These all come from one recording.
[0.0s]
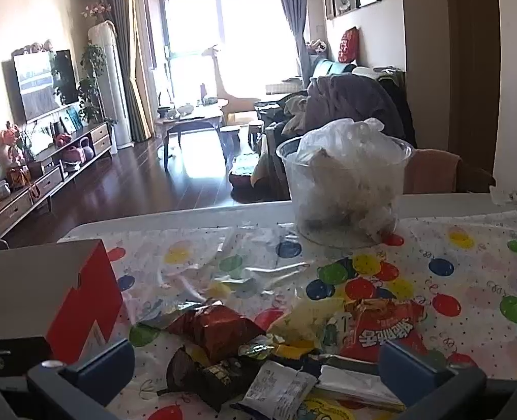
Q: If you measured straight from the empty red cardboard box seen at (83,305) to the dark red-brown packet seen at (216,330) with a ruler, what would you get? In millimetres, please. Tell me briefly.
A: Around 162 mm, point to point.
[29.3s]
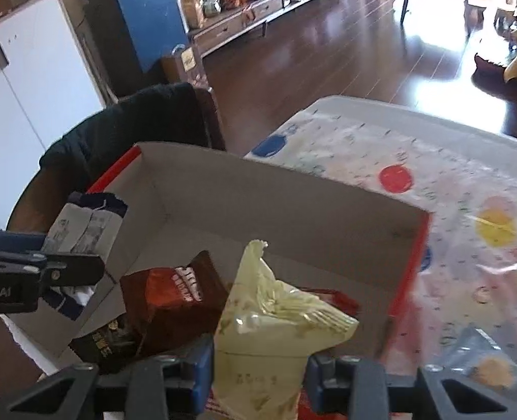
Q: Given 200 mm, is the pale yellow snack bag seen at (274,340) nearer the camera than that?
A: yes
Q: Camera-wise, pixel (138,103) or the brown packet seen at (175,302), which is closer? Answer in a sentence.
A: It's the brown packet seen at (175,302).
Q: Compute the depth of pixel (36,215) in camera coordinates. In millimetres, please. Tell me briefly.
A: About 511 mm.
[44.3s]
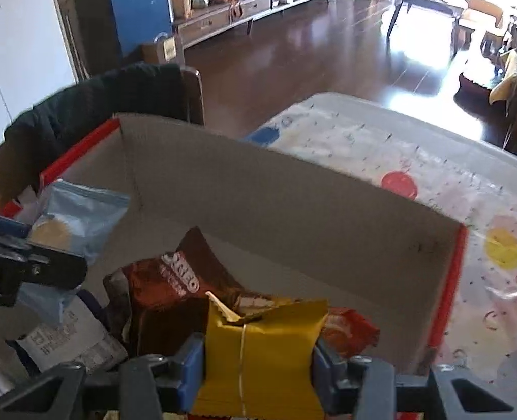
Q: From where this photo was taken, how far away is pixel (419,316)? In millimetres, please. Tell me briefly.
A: About 236 mm from the camera.
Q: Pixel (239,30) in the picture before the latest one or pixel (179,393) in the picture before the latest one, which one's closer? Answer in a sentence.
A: It looks like pixel (179,393) in the picture before the latest one is nearer.
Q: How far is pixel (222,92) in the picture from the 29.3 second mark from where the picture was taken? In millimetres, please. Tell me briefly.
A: Estimated at 2344 mm.
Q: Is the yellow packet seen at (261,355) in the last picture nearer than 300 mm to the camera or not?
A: yes
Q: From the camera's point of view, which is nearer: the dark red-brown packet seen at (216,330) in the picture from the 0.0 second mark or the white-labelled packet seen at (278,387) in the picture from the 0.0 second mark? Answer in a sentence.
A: The white-labelled packet is the nearer one.
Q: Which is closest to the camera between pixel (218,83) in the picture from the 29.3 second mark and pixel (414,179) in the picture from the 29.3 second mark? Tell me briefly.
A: pixel (414,179) in the picture from the 29.3 second mark
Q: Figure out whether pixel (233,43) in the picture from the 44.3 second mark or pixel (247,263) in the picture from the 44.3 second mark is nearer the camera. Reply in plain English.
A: Pixel (247,263) in the picture from the 44.3 second mark, I think.
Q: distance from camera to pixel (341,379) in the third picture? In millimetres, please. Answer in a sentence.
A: The depth is 95 mm.
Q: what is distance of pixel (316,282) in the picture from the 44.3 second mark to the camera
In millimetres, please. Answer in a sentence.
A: That's 296 mm.
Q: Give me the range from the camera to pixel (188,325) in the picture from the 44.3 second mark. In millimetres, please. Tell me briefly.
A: Maybe 243 mm.
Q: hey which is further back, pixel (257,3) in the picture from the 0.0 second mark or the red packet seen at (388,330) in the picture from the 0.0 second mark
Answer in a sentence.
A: My answer is pixel (257,3) in the picture from the 0.0 second mark.
